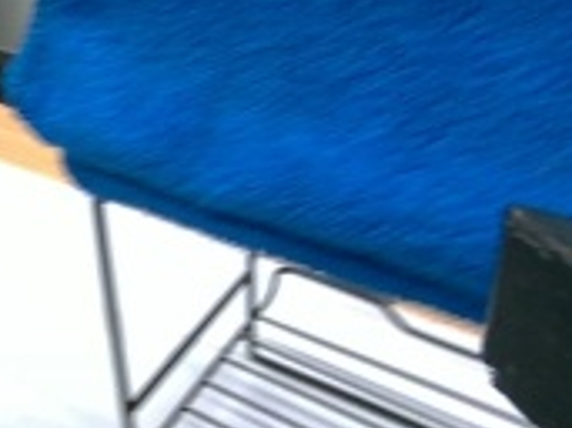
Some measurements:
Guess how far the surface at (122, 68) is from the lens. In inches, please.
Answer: about 6.0 inches
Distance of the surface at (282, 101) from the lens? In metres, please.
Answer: about 0.143 metres
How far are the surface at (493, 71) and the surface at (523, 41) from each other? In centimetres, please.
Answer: about 0.7 centimetres
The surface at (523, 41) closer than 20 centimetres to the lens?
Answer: yes
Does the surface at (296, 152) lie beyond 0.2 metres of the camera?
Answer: no
